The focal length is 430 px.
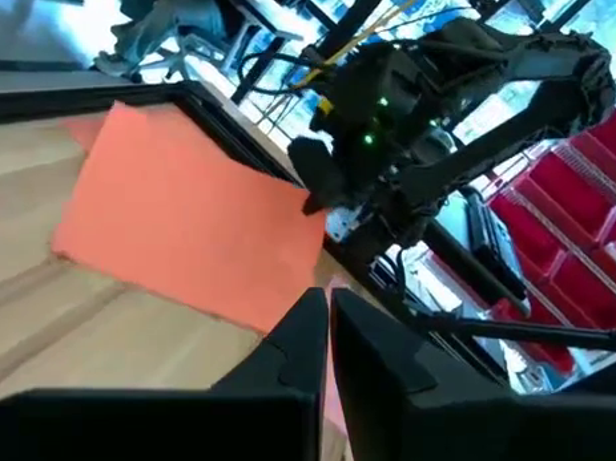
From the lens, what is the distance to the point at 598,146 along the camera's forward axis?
246.1 cm

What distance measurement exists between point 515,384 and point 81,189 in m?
0.727

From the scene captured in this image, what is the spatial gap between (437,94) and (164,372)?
34.8 cm

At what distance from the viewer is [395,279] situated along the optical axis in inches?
26.70

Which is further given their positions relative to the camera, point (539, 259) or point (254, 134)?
point (539, 259)

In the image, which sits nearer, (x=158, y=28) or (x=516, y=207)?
(x=158, y=28)

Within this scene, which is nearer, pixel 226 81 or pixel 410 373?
pixel 410 373

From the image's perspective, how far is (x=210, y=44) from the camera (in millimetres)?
2377

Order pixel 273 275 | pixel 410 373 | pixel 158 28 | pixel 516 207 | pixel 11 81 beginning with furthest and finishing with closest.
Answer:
pixel 516 207 > pixel 158 28 > pixel 11 81 > pixel 273 275 > pixel 410 373

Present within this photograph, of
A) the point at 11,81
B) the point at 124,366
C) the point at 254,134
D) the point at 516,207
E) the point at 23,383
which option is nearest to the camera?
the point at 23,383

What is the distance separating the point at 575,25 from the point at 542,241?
4.244 ft

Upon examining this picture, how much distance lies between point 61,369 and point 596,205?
284.7cm

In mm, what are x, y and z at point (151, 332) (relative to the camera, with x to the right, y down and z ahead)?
(-128, 84, 342)

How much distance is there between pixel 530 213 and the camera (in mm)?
2600

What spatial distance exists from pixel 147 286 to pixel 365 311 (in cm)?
32.3

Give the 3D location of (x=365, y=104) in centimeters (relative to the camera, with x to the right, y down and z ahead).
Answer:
(5.3, -11.9, 41.0)

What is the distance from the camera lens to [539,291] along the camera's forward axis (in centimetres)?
263.5

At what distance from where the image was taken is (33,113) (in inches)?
16.20

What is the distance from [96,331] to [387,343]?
296 mm

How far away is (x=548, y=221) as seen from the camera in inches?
101.29

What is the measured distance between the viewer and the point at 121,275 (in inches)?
14.17

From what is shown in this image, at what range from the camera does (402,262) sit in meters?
0.696

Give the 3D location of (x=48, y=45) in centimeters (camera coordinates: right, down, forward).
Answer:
(-133.5, -95.2, 211.5)
